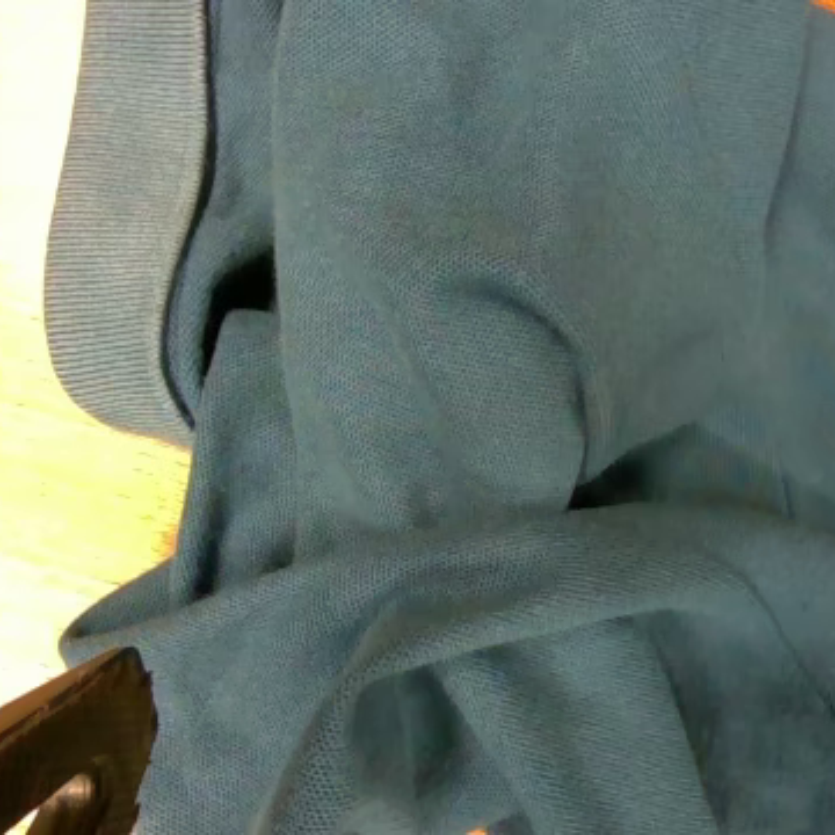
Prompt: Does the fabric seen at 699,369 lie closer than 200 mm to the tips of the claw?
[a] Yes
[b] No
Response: [a]

